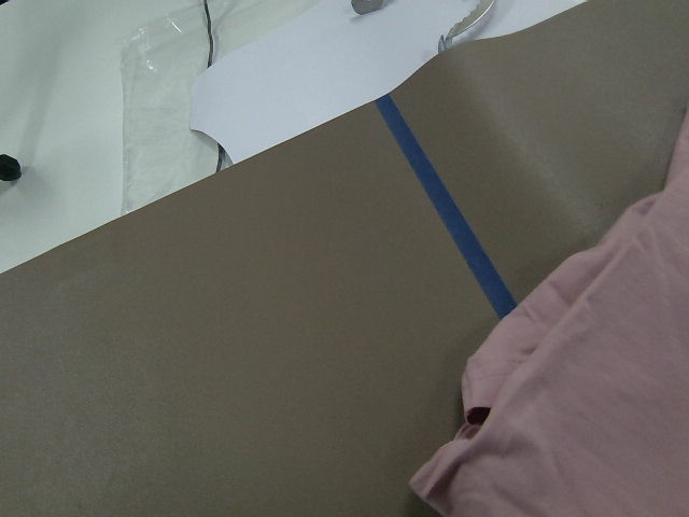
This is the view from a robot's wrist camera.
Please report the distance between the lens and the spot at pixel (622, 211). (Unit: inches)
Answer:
About 9 in from the camera.
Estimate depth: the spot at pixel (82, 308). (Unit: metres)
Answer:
The camera is 0.30 m from the spot at pixel (82, 308).
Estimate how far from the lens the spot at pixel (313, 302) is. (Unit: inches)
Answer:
10 in or so.
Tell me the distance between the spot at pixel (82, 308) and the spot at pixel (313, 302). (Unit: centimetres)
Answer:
Looks like 15 cm.
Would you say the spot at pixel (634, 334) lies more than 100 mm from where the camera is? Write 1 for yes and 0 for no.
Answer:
1
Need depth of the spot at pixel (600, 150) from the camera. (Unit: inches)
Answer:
10 in, roughly.
